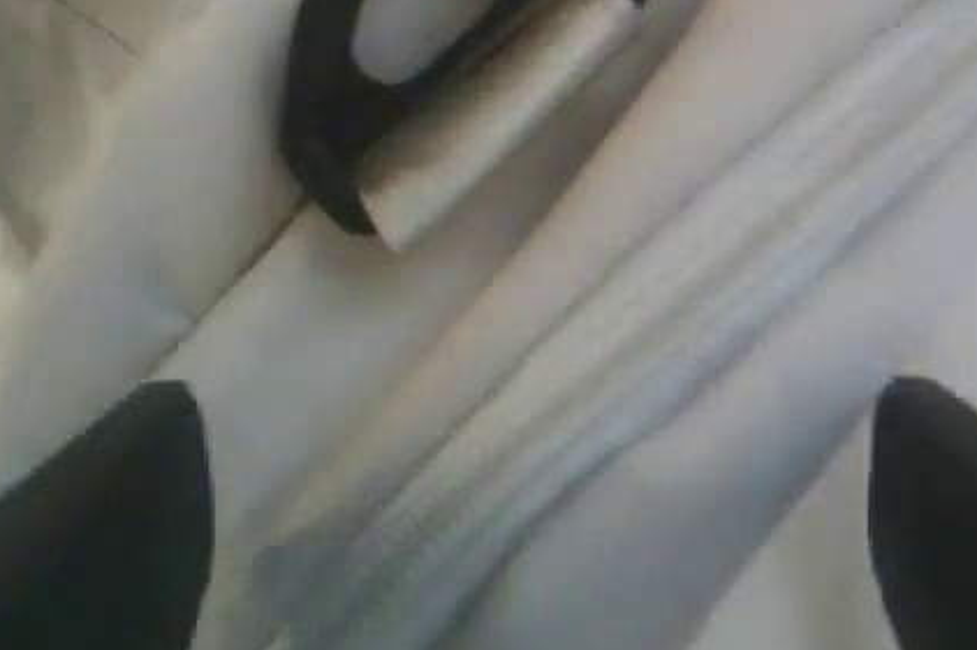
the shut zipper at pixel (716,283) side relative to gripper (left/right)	right
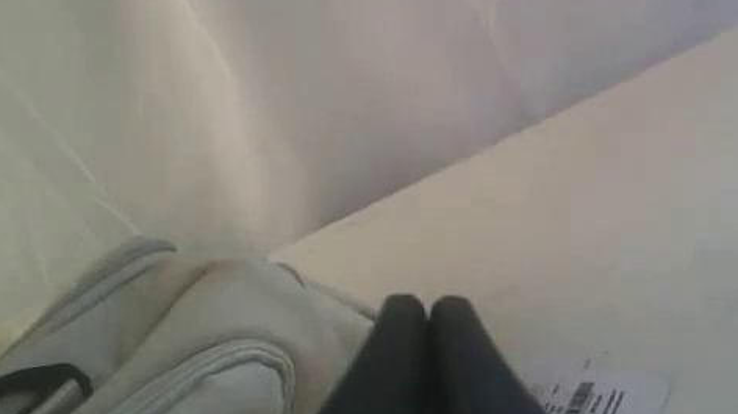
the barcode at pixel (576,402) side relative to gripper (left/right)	right
